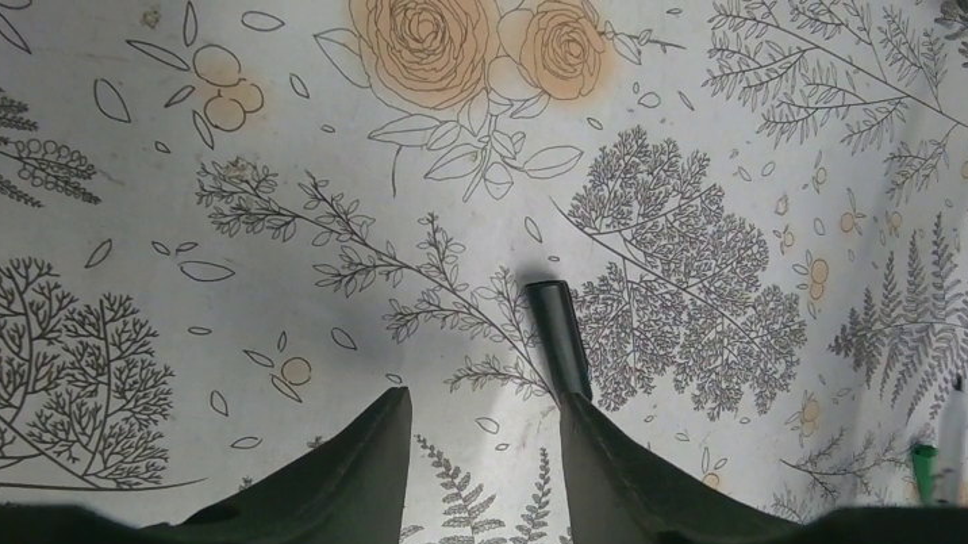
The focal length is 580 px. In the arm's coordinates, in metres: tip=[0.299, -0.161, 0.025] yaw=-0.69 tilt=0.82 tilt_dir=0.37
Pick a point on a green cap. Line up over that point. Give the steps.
Green cap: at (922, 452)
Going straight down, the gripper lands at: (456, 384)
Offset right in the image ≈ 0.249 m
Offset up in the image ≈ -0.066 m
Image right, in the arm's axes = (cos(yaw), sin(yaw)) = (cos(-0.69), sin(-0.69)) = (0.771, -0.637)
Image up, in the arm's axes = (-sin(yaw), cos(yaw)) = (0.637, 0.771)
Move = offset right · image right + offset up · image up = 0.249 · (0.771, -0.637) + (-0.066) · (0.637, 0.771) = (0.150, -0.209) m
Goal = tip + move = (0.299, -0.161) + (0.150, -0.209) = (0.449, -0.370) m
Length of the move = √(0.150² + (-0.209)²) = 0.257 m
Lined up before moving (within 0.02 m)? 0.257 ≥ 0.02, so no
